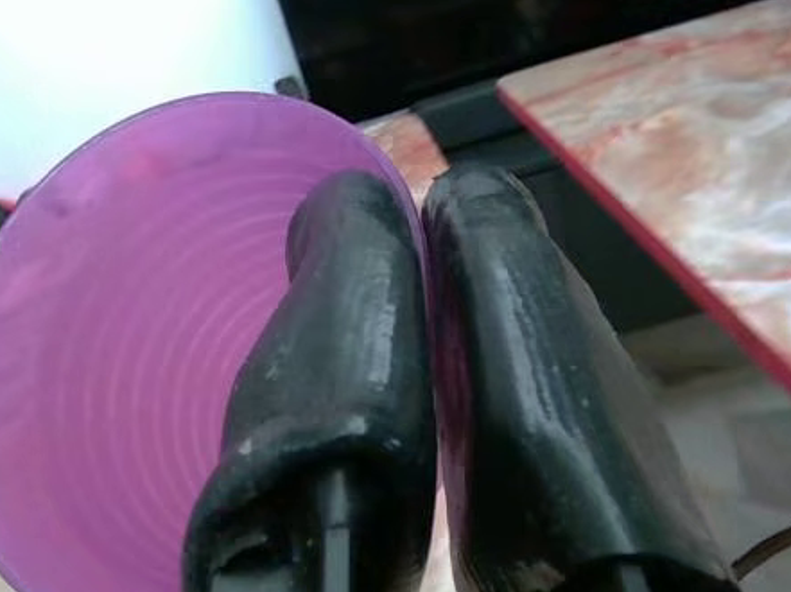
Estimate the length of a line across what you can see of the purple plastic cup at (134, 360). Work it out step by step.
Actual span ≈ 7.3 cm
Endpoints: (4, 576), (292, 100)
Span in pixels = √((292 - 4)² + (576 - 100)²) = 556 px
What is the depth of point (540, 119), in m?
0.711
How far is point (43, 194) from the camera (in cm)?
10.2
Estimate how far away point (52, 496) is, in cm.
9.9
